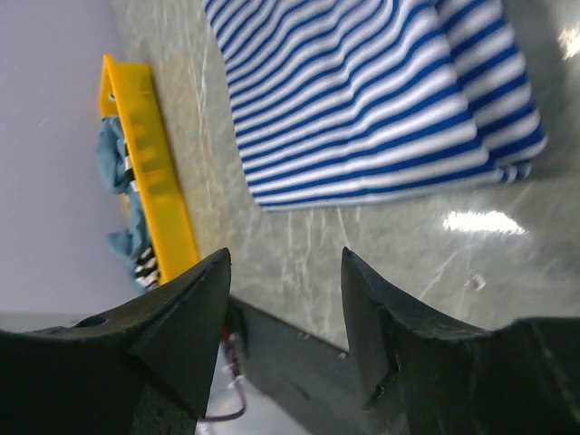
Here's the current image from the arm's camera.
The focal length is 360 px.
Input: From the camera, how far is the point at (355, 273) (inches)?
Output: ~4.5 inches
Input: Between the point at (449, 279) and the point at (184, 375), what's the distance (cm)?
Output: ~13.6 centimetres
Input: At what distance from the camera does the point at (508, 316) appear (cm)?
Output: ~15.5 centimetres
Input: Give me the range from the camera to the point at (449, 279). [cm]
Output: ~17.7 centimetres
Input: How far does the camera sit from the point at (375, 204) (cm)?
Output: ~20.7 centimetres
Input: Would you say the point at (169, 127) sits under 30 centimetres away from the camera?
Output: no
